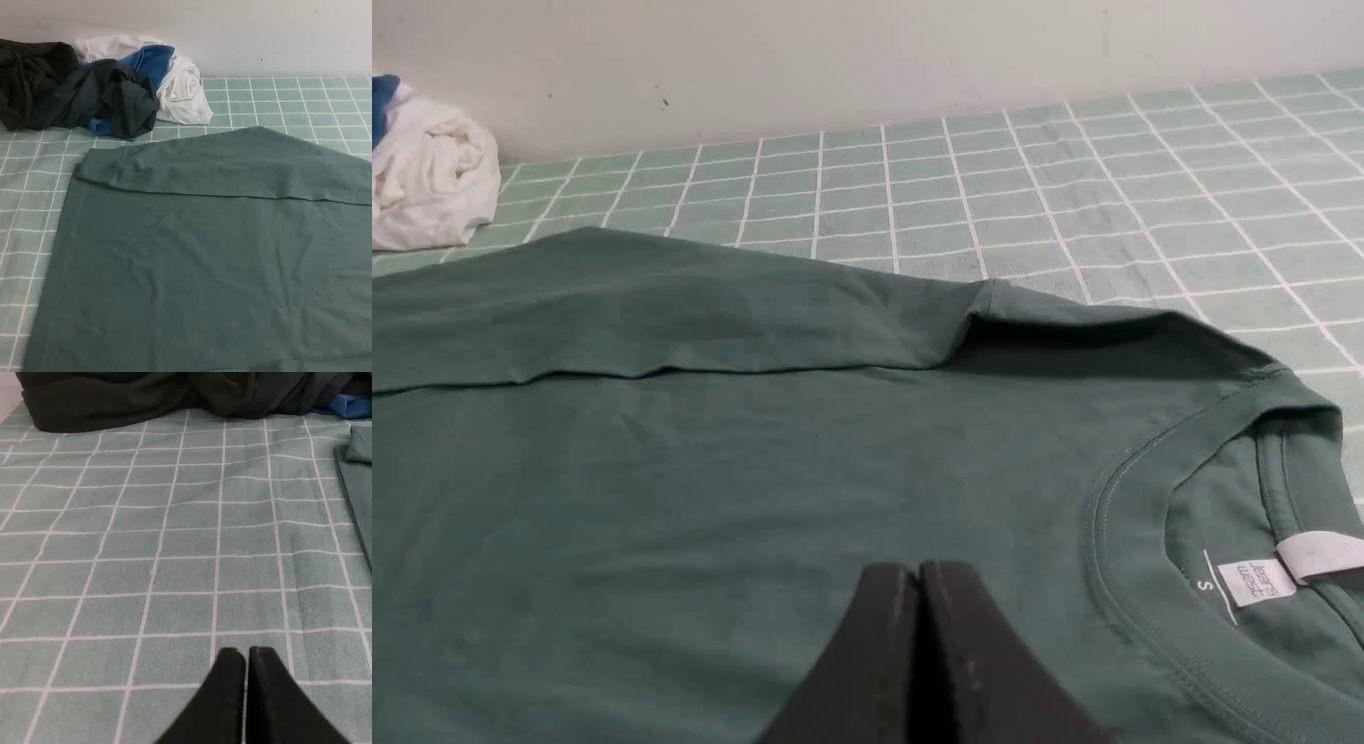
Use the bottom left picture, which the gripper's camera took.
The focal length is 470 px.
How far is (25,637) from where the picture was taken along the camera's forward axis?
318 mm

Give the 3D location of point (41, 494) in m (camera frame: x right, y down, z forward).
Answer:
(-0.137, -0.061, 0.467)

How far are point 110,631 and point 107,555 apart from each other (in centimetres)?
8.3

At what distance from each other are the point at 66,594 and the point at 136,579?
50mm

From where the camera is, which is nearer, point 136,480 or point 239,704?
point 239,704

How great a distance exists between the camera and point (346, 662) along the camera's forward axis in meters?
0.27

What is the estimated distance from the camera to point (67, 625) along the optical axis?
322mm

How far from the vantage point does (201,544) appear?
377 mm

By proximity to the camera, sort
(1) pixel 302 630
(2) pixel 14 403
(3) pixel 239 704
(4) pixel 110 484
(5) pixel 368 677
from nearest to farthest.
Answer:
(3) pixel 239 704, (5) pixel 368 677, (1) pixel 302 630, (4) pixel 110 484, (2) pixel 14 403

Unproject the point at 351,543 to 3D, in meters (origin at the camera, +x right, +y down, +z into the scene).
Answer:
(0.130, -0.012, 0.356)

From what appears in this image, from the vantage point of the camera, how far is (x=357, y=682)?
256 mm

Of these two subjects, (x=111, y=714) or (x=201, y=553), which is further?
(x=201, y=553)

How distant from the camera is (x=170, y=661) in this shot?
0.940 feet

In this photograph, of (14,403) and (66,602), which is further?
(14,403)

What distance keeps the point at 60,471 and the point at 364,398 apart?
1.141 feet

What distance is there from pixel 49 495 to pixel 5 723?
0.25m

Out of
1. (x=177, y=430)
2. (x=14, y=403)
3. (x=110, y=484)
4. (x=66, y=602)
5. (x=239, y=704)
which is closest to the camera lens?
(x=239, y=704)

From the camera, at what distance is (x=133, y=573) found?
35.7cm

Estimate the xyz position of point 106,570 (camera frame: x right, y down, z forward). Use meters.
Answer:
(-0.060, 0.009, 0.364)

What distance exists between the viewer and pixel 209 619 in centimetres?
31.0

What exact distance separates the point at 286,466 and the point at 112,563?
0.677 feet

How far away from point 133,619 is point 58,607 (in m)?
0.06

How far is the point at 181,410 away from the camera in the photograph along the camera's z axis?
23.91 inches
